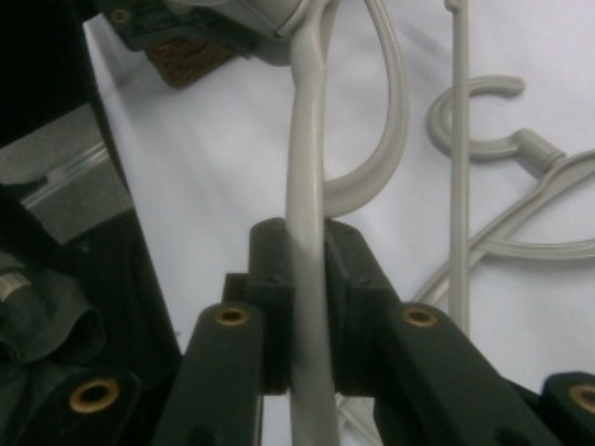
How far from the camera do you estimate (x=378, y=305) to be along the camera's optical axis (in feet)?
0.249

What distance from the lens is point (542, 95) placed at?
0.816 feet

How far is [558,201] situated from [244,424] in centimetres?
22.1

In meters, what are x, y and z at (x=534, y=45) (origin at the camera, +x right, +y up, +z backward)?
(0.149, 0.113, -0.268)

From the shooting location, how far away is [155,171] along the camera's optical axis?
0.301 m

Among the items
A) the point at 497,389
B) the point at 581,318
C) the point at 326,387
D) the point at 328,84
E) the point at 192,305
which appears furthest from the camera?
the point at 328,84

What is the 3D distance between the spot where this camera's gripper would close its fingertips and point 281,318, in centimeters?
3.9

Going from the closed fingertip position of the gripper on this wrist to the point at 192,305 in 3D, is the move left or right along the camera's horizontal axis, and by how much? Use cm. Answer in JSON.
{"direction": "left", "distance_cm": 6.2}

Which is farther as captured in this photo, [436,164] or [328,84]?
[328,84]

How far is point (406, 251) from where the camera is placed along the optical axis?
222mm

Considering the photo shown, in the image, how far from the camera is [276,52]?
13.2 cm

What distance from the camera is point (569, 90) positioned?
24.6cm

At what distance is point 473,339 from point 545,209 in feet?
0.258

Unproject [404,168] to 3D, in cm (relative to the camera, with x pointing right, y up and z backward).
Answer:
(6.3, 3.3, -24.7)

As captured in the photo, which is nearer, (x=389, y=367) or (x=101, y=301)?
(x=389, y=367)

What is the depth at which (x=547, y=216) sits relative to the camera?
21.3 centimetres

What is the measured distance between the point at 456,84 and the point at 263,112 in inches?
5.18

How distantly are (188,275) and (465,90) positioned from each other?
8.15 inches

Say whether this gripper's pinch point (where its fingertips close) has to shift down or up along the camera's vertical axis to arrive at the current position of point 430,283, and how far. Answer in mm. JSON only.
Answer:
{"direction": "down", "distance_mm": 22}

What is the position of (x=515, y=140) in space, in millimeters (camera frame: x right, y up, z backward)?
(119, 45, -230)

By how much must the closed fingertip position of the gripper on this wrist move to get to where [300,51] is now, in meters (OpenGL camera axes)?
(0.001, 0.059, -0.006)

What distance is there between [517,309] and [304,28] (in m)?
0.158

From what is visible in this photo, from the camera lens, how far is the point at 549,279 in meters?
0.199

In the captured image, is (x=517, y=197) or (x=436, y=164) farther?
(x=436, y=164)

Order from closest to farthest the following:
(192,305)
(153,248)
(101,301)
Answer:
(192,305)
(153,248)
(101,301)

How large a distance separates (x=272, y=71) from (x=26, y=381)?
0.296 metres

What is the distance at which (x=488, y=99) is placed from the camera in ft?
0.843
